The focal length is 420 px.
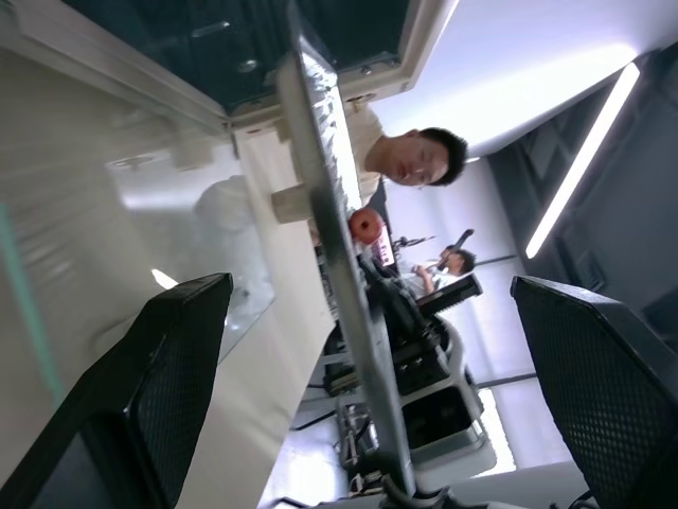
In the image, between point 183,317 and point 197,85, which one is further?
point 197,85

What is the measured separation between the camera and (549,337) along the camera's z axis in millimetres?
84

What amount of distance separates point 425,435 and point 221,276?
0.174m

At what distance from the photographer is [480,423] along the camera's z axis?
23.7cm

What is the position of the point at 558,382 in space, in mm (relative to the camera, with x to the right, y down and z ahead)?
(43, 24, 80)

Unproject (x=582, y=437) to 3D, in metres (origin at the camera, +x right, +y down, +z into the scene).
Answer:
(0.043, 0.032, 0.073)

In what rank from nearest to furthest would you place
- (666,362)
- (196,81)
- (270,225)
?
(666,362), (196,81), (270,225)

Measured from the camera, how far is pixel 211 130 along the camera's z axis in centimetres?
34.4

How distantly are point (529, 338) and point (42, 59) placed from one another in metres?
0.217

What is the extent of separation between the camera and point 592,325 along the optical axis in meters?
0.071

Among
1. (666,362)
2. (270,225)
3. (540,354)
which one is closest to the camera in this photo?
(666,362)

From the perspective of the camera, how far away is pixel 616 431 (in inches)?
2.56

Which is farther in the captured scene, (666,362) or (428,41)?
(428,41)

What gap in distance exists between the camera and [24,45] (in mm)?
172

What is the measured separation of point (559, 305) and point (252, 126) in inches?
14.72

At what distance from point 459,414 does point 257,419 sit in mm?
165

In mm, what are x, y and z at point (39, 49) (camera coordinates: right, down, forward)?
(-128, -89, 179)

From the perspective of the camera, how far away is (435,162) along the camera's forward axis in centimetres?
103.1

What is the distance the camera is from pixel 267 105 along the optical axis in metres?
0.373

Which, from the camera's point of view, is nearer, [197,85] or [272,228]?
[197,85]

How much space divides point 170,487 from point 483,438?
0.212m

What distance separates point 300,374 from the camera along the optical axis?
452 mm
